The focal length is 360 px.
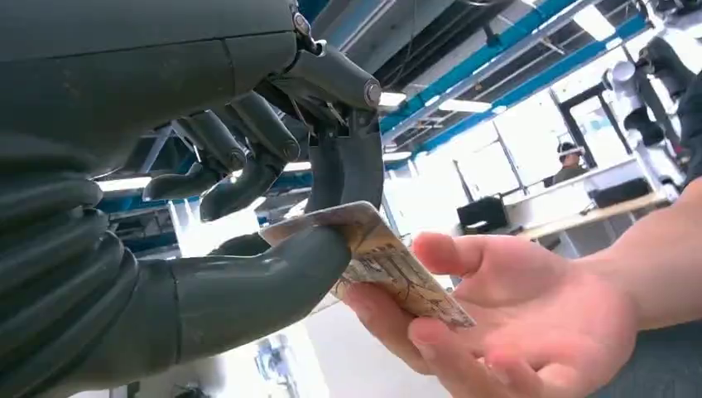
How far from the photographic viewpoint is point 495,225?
2.740 m

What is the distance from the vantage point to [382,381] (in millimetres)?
399

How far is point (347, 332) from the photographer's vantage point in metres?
0.386

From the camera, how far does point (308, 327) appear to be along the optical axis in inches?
14.16

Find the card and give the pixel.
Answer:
(390,264)
